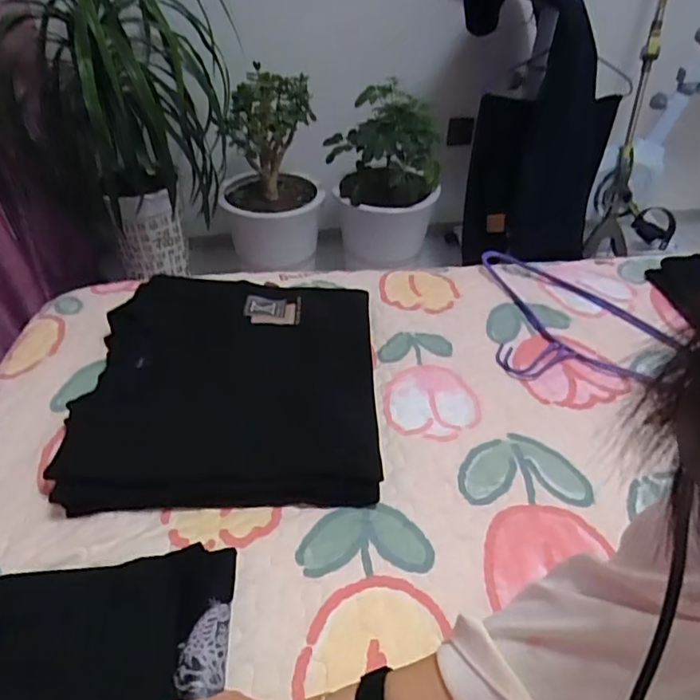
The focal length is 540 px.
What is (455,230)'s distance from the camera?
217.7cm

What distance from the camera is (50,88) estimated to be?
1278 millimetres

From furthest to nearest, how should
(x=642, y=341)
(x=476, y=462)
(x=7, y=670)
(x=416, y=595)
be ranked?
1. (x=642, y=341)
2. (x=476, y=462)
3. (x=416, y=595)
4. (x=7, y=670)

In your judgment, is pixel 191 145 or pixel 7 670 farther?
pixel 191 145

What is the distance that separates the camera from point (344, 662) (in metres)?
0.45

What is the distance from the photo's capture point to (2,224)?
120.8 cm

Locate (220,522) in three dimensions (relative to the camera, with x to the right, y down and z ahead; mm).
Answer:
(-129, 172, 538)

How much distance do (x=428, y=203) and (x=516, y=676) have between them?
4.994 ft

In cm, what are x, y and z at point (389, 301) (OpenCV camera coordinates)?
(6.0, -7.3, 81.7)

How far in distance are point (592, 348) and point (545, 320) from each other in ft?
0.26

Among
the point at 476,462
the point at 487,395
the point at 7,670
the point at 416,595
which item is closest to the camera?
the point at 7,670

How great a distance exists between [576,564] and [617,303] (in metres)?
0.61

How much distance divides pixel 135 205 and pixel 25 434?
0.82m

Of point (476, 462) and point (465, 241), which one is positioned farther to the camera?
point (465, 241)

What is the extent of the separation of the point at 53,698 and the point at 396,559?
0.962 feet

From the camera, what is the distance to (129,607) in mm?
438

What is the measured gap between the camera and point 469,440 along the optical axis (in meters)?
0.63

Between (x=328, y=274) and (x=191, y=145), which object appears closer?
(x=328, y=274)

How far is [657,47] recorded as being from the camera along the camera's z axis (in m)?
1.68

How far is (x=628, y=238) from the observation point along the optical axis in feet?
7.00

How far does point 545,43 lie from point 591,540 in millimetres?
1573

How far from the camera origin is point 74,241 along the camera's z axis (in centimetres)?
157.5

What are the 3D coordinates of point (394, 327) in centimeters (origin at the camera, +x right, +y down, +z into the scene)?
(6.4, -3.3, 77.9)
